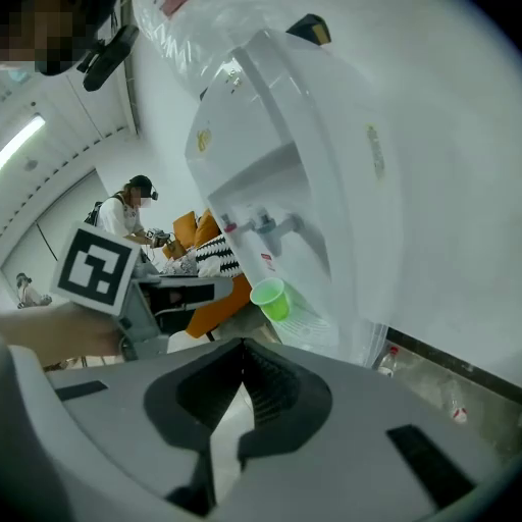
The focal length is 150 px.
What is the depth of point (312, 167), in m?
0.103
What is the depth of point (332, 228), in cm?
12.6
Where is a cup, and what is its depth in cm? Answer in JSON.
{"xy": [271, 301], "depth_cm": 29.2}
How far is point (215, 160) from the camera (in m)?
0.188
